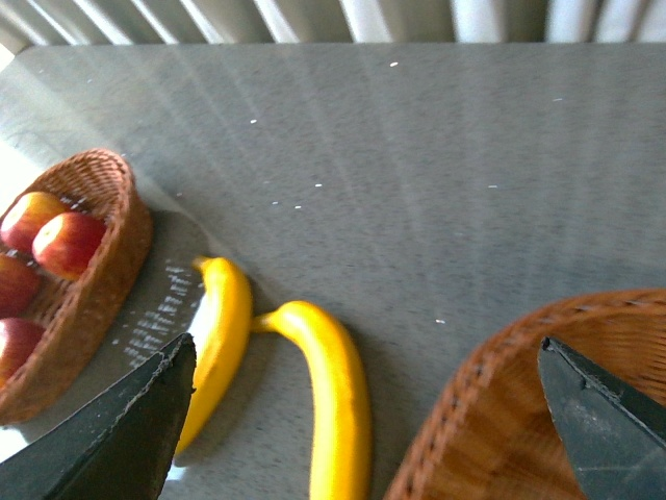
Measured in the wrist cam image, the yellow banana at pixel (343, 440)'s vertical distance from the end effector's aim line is one hundred fifty-four millimetres down.
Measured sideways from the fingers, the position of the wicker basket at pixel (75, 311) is two hundred twenty-seven millimetres left.
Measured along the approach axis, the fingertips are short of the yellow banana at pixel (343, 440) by eighty-five millimetres.
